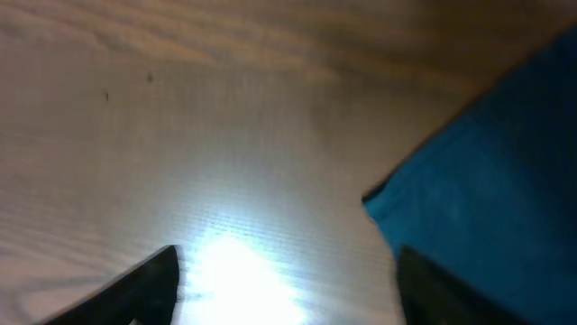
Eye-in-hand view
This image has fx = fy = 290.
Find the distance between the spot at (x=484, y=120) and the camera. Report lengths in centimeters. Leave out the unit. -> 20.6
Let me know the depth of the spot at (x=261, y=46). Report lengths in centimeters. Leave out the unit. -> 21.5
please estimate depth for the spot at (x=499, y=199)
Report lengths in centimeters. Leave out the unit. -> 20.8
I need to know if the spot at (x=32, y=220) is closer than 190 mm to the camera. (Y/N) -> N
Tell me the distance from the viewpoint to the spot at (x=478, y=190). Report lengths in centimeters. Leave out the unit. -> 20.9
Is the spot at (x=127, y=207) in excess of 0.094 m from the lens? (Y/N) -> Y
